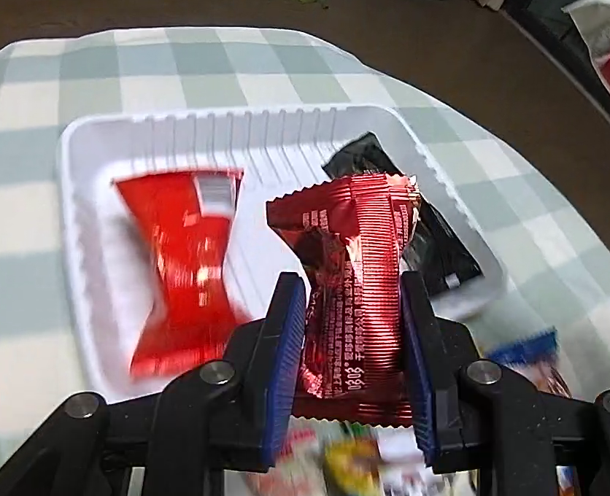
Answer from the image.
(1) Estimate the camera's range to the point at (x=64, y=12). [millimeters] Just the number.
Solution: 1192
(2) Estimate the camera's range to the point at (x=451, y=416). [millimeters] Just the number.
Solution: 73
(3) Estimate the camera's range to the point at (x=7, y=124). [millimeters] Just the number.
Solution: 308
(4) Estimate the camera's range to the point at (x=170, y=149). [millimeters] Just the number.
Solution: 346
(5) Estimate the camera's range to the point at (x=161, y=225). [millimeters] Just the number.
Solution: 254
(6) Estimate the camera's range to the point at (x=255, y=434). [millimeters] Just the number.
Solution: 72
